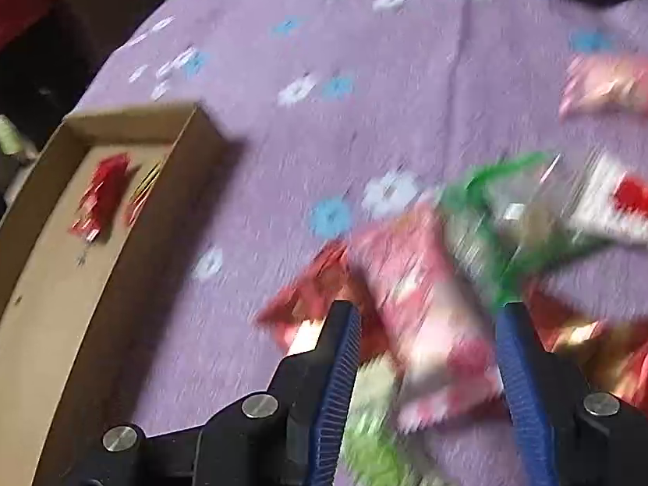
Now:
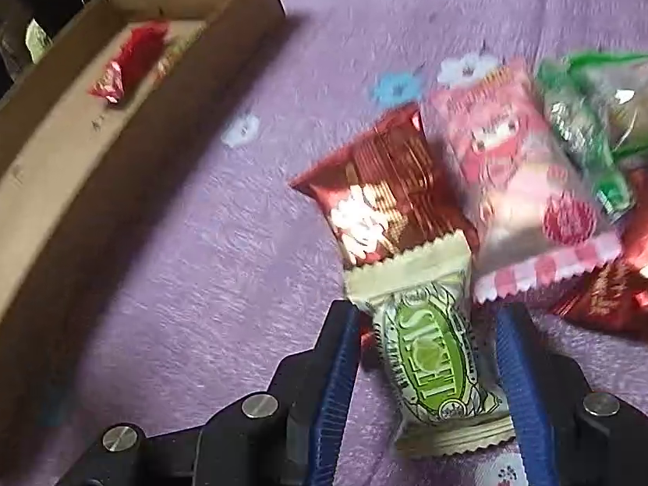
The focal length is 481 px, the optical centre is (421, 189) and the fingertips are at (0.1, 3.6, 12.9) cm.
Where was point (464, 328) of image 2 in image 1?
[395, 436]
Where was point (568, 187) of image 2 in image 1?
[466, 328]
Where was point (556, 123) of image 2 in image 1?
[457, 254]
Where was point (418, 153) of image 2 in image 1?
[350, 290]
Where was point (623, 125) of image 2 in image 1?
[515, 243]
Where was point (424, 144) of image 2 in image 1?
[354, 283]
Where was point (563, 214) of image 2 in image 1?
[463, 354]
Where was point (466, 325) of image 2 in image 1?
[396, 435]
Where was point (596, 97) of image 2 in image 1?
[493, 215]
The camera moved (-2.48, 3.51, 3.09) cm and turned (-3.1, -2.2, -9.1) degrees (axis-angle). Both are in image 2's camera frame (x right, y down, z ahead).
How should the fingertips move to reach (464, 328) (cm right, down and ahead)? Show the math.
Match in image 1: (395, 436)
Lens distortion: too large to triangulate
Depth: about 11.4 cm
Right of the camera = (x - centre x) * depth / focal length = (464 - 421) * 11.4 / 481 = 1.0 cm
Down from the camera = (y - centre y) * depth / focal length = (328 - 189) * 11.4 / 481 = 3.3 cm
Offset = (right, down, depth) - fingertips = (1.0, 3.3, 11.4) - (0.1, 3.6, 12.9) = (0.9, -0.3, -1.5) cm
Between the fingers? yes
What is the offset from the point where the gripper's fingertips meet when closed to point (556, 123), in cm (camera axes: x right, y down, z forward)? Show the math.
Match in image 1: (457, 254)
Lens distortion: small
Without the rotation = (457, 254) rotated by (3.1, 2.2, 9.1) degrees = (467, 234)
Parallax in y = 234 - 123 = 111 px
Pixels from centre = 234 - 189 = 45 px
Depth = (focal length * move down - pixels from centre * move ahead) / parallax = (481 * 3.51 - 45 * 3.09) / 111 = (1688.31 - 139.05) / 111 = 1549.26 / 111 = 14.0 cm
Right of the camera: about 4.1 cm
Down from the camera: about -2.0 cm
Offset = (right, down, depth) - fingertips = (4.1, -2.0, 14.0) - (0.1, 3.6, 12.9) = (4.0, -5.6, 1.1) cm
Between the fingers? no
